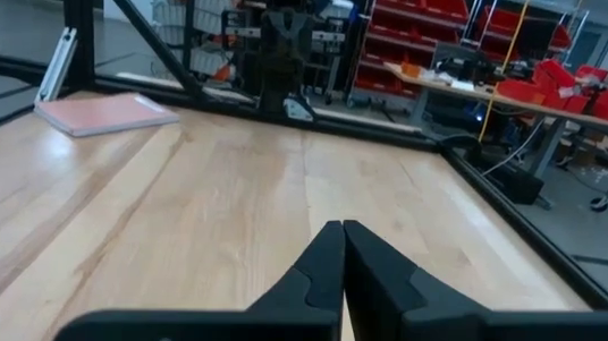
### Work out how far the surface at column 423, row 58 is from the camera's viewpoint. Give it in mm.
approx. 3901 mm

### Estimate the true distance between the surface at column 166, row 118 and the surface at column 418, row 301. Give it in mm.
approx. 619 mm

### What is the distance between the camera and the surface at column 440, row 17? Give it in mm.
approx. 3747 mm

